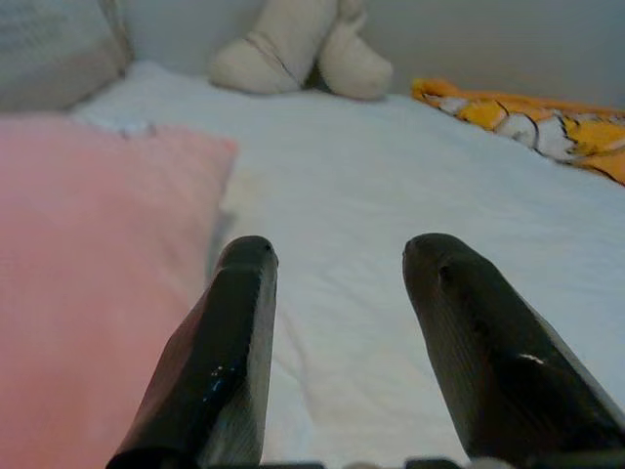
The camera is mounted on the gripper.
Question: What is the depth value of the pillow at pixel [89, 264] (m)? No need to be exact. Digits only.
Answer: 0.21

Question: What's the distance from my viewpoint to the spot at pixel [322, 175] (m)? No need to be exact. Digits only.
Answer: 0.60

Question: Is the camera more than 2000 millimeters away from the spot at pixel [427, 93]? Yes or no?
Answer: no

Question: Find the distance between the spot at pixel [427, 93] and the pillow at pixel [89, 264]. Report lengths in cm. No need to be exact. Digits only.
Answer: 114

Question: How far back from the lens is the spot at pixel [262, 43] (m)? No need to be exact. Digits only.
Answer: 0.98

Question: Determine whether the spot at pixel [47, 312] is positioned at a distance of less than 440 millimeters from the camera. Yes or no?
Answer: yes

